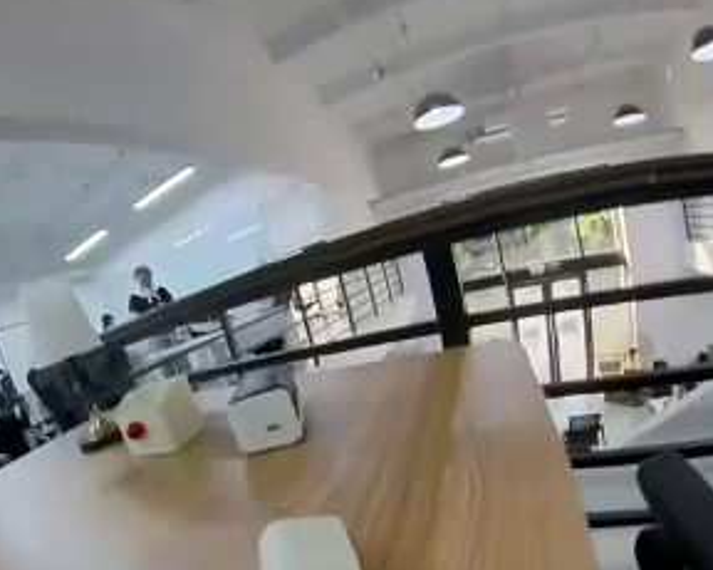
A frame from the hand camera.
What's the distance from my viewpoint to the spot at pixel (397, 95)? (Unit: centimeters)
527.5 centimeters

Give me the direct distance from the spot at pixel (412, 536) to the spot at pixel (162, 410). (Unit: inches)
17.2 inches

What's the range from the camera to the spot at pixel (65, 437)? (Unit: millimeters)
775 millimeters

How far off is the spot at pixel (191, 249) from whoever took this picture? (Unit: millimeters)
5342 millimeters

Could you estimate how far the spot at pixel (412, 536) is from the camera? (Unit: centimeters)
23.7 centimeters

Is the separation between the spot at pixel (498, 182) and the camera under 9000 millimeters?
Yes

